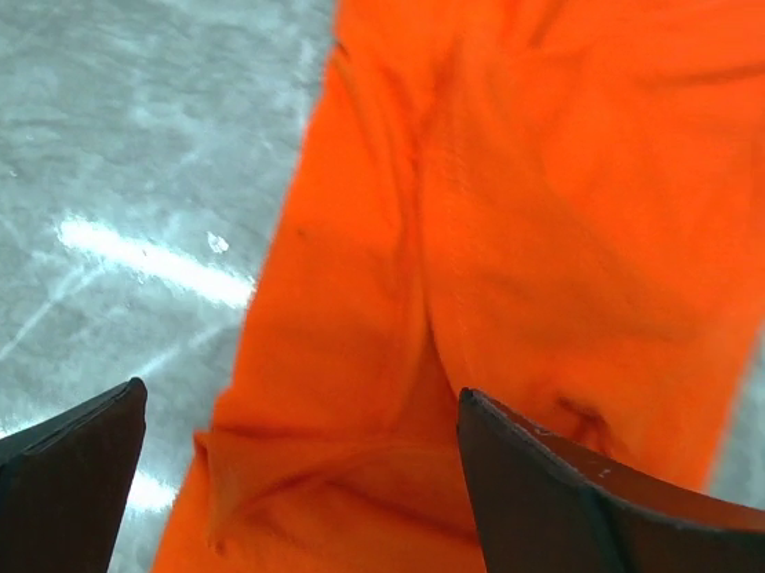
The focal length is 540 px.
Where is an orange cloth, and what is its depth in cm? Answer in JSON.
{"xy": [524, 219], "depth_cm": 20.8}
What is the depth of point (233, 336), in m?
0.222
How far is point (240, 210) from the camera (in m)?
0.222
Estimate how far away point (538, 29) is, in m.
0.224
